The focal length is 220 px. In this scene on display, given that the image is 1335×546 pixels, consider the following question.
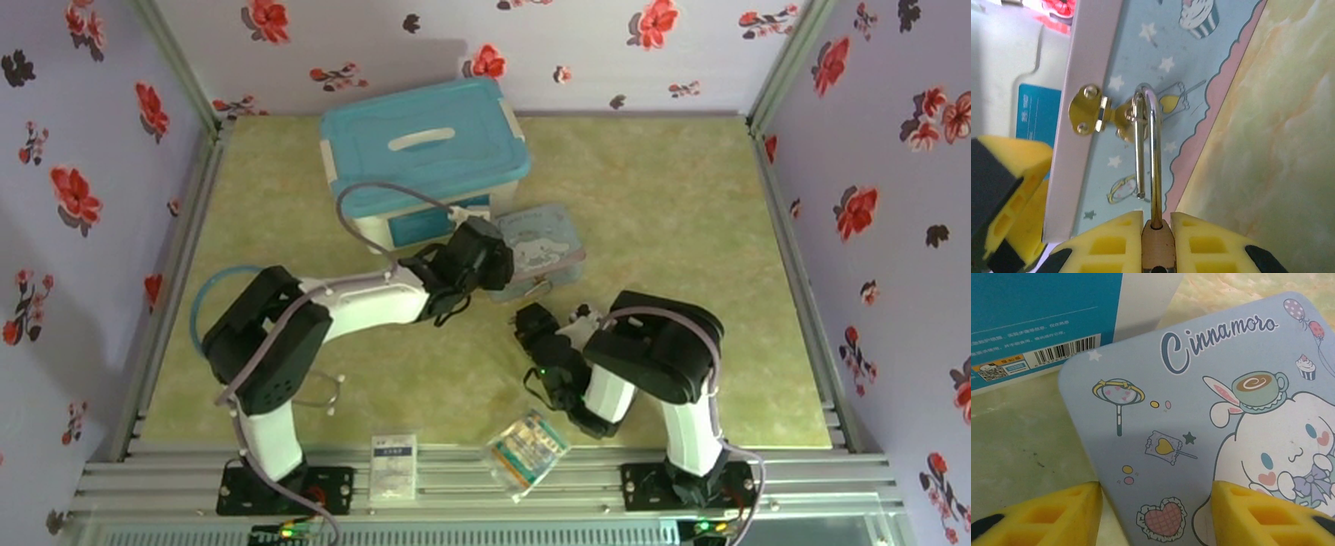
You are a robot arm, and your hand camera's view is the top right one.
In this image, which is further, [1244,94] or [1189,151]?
[1189,151]

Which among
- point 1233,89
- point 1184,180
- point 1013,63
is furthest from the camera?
point 1013,63

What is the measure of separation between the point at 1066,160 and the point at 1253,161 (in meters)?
0.087

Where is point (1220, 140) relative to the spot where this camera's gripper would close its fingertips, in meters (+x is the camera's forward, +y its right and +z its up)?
(0.017, 0.031, 0.035)

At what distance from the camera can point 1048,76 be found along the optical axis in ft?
0.728

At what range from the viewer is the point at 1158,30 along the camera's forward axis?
0.306 ft

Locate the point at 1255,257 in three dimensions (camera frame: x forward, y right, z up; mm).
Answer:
(58, 27, -32)

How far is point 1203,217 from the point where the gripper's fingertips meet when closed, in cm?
3.1

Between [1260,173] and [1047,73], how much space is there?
21.5 cm

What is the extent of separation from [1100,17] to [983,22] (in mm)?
164

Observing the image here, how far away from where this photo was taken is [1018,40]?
19.8cm

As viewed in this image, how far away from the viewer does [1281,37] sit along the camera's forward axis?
85mm

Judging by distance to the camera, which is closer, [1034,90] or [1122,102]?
[1122,102]

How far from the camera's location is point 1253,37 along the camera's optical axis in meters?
0.100

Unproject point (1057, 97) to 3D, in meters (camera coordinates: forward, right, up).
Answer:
(0.234, -0.103, 0.042)

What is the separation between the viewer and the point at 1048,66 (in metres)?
0.217

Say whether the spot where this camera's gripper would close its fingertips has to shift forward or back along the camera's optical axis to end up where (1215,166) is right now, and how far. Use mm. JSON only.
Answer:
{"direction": "forward", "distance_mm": 18}

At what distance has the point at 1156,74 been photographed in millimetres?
101

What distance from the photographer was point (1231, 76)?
0.107 m

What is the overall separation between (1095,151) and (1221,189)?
6.4 cm

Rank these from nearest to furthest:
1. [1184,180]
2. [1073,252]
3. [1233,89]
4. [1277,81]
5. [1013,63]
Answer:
[1073,252], [1277,81], [1233,89], [1184,180], [1013,63]

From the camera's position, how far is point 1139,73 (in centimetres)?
9.8

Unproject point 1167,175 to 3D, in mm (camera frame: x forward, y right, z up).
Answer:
(126, 7, -22)

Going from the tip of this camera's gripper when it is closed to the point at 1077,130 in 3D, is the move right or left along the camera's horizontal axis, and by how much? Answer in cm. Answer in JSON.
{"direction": "left", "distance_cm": 3.7}

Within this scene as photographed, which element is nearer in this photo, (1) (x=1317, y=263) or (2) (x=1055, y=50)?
(1) (x=1317, y=263)

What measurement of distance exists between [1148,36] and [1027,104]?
0.186 m
